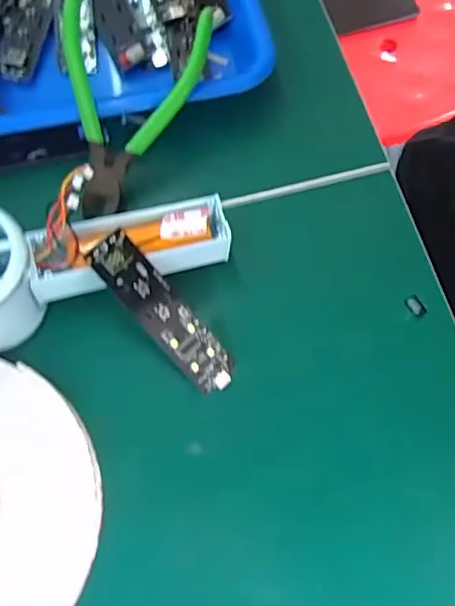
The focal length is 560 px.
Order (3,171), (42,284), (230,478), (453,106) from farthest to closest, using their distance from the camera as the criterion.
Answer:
(453,106) > (230,478) > (3,171) > (42,284)

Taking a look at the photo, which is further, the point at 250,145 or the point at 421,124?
the point at 421,124

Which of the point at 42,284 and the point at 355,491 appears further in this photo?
the point at 355,491

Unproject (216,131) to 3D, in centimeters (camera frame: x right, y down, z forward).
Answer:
(-0.6, -10.5, 35.1)

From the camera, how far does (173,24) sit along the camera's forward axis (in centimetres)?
35.8

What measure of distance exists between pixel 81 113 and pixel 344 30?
58.5 cm

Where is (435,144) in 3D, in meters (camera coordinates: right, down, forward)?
(0.172, -0.130, 0.457)

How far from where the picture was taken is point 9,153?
0.337m

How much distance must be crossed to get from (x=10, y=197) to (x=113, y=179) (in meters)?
0.067

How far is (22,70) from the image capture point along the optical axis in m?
0.352

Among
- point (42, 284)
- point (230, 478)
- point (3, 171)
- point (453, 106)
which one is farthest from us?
point (453, 106)

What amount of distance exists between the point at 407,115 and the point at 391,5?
175mm

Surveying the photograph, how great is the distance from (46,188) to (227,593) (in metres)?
0.513

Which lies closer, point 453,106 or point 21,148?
point 21,148

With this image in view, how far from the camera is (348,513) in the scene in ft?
2.319

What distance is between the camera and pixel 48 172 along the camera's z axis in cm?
34.1

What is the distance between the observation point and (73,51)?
31.1 centimetres

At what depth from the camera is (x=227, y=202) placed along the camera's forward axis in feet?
1.066

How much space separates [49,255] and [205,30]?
0.150 meters

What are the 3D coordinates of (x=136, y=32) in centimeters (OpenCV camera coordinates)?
(-5.5, -16.4, 35.5)

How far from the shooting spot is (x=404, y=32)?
76.4 centimetres

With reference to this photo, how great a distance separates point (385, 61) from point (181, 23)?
1.580ft

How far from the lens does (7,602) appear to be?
0.796 feet
